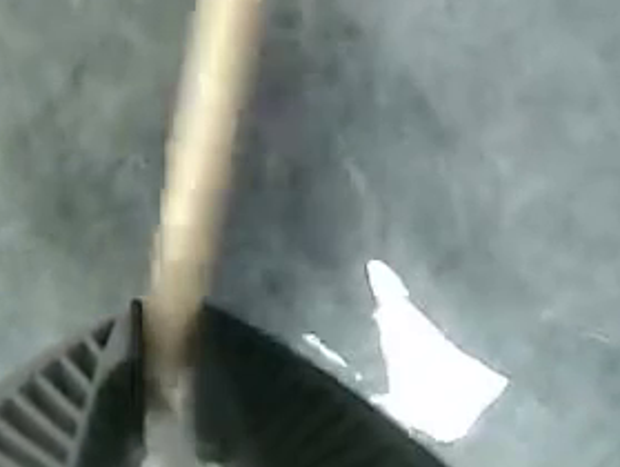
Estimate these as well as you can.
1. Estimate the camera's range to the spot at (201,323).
12.1 cm
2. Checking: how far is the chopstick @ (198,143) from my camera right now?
11.2 cm
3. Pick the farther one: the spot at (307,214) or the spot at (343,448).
the spot at (307,214)
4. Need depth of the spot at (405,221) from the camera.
12.3 cm
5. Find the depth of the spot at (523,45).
11.5 cm
